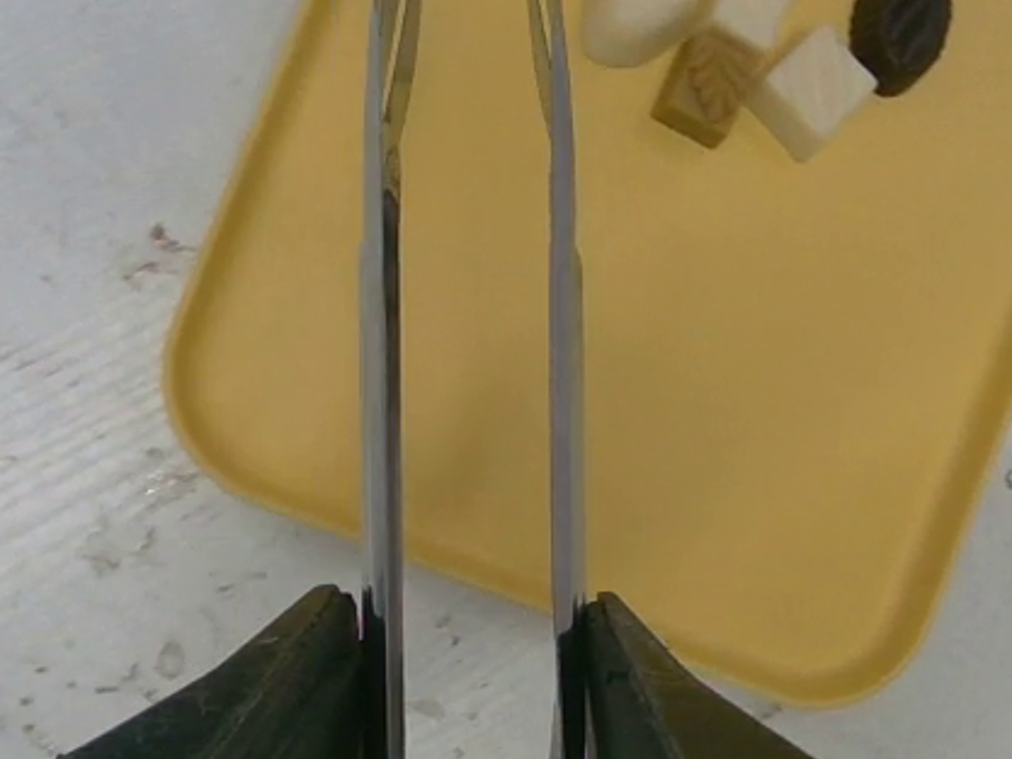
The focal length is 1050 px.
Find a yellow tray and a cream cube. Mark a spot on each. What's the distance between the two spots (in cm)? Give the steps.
Yellow tray: at (821, 294), depth ≈ 29.8 cm
Cream cube: at (814, 86), depth ≈ 27.9 cm
Difference in the image plane ≈ 5.3 cm
Depth difference = 29.8 − 27.9 = 1.9 cm
Straight-line distance = √(difference in the image plane² + depth difference²) = √(5.3² + 1.9²) = 5.6 cm
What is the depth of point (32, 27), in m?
0.262
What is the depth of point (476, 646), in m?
0.290
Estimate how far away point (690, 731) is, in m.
0.092
